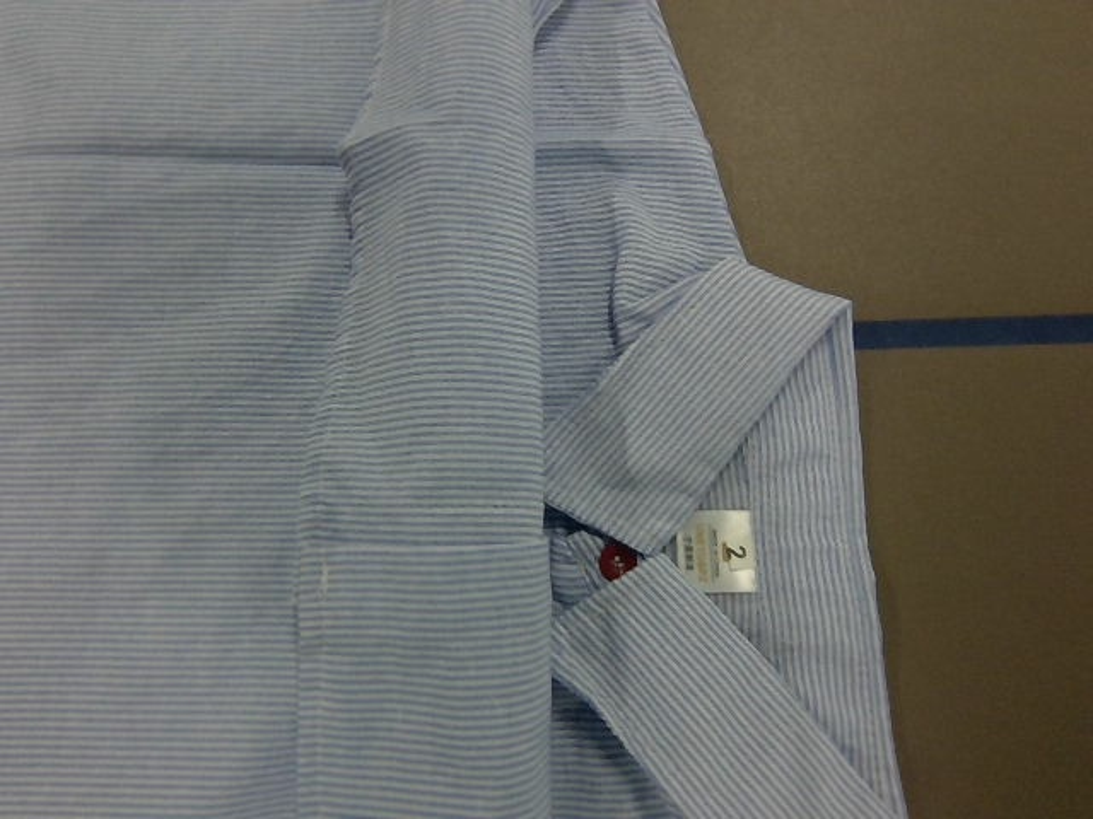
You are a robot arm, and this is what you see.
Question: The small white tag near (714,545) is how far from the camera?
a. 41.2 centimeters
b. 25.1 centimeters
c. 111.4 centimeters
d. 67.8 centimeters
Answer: b.

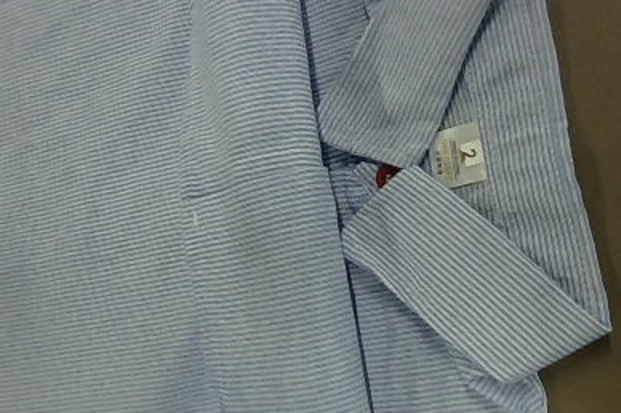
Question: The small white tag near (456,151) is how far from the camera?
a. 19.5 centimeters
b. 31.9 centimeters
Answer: b.

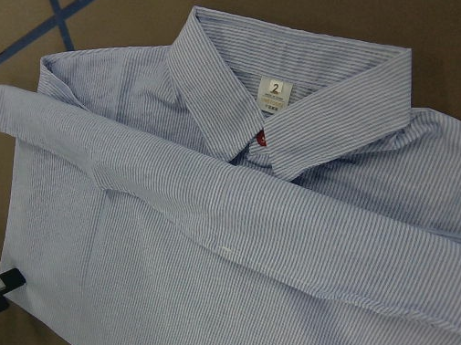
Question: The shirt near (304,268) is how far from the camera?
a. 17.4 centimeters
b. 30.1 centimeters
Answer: b.

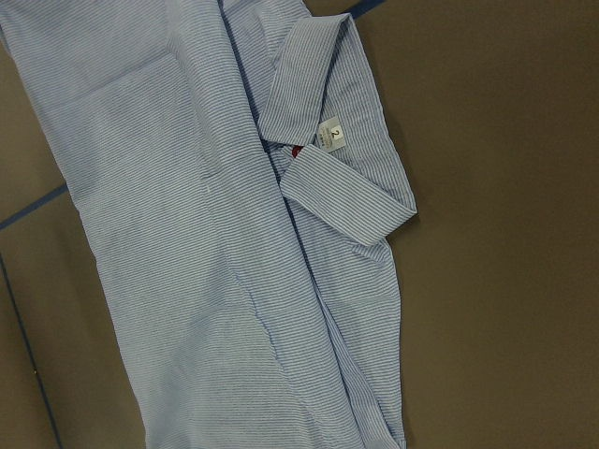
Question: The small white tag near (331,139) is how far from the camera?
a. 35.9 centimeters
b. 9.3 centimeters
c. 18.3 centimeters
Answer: a.

